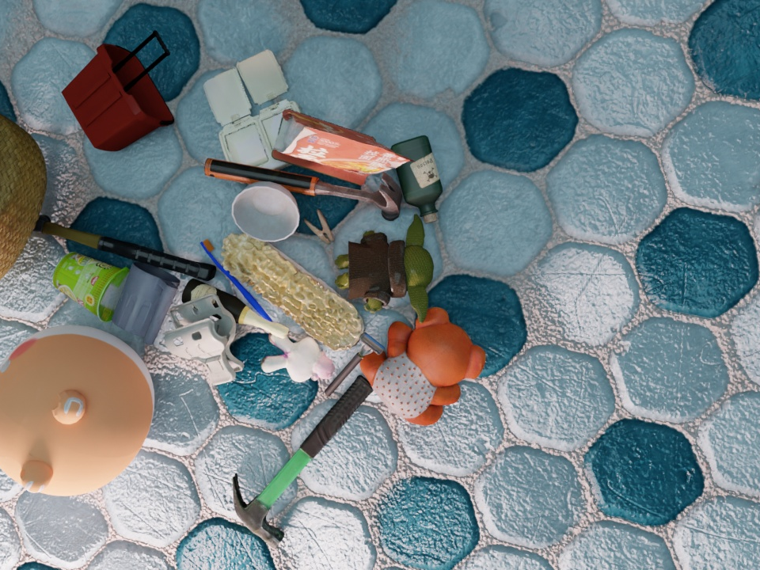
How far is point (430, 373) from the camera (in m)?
1.095
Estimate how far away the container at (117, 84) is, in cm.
117.2
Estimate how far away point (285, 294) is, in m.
1.152
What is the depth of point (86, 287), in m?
1.171
